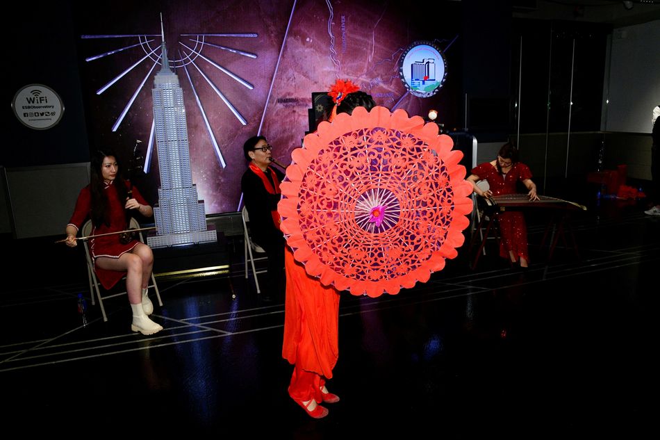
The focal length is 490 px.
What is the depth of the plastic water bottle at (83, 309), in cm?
406.2
